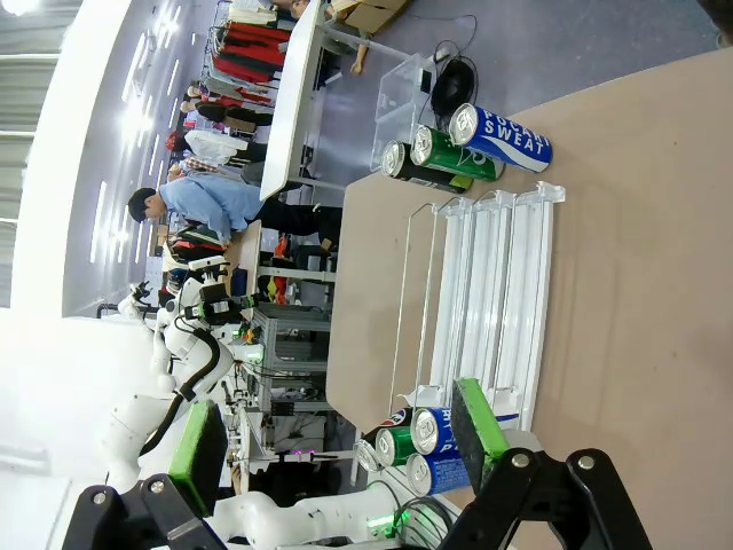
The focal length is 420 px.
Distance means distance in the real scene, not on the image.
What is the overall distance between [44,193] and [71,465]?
2.825 m

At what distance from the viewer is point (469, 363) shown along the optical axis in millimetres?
701

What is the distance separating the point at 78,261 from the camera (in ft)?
12.175

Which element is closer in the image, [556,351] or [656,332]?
[656,332]

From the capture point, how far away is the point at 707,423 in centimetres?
29.1

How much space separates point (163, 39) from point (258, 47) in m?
1.563

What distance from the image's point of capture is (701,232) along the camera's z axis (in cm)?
33.0

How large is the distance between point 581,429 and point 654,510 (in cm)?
16.3

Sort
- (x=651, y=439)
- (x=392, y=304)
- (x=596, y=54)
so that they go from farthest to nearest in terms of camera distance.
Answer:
(x=596, y=54)
(x=392, y=304)
(x=651, y=439)

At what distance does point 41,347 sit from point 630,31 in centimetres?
501.3

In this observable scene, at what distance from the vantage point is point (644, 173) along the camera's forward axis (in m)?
0.413

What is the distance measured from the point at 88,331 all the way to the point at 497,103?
13.148ft

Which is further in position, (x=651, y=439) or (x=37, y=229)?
(x=37, y=229)

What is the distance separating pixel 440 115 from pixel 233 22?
115.84 inches

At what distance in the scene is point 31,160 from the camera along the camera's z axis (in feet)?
10.663

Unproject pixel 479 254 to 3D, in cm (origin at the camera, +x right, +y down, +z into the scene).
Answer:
(21.4, -5.8, 72.3)

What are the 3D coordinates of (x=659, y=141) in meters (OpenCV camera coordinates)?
(0.357, -0.174, 0.385)

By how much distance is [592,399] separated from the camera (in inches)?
18.34

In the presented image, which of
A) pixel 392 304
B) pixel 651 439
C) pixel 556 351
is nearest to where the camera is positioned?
pixel 651 439

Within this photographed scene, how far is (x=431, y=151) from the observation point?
62.6 cm

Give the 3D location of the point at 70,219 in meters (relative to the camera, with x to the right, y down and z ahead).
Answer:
(-2.907, -0.684, 3.472)

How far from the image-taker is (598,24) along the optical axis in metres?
1.312

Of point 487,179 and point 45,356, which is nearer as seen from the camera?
point 487,179
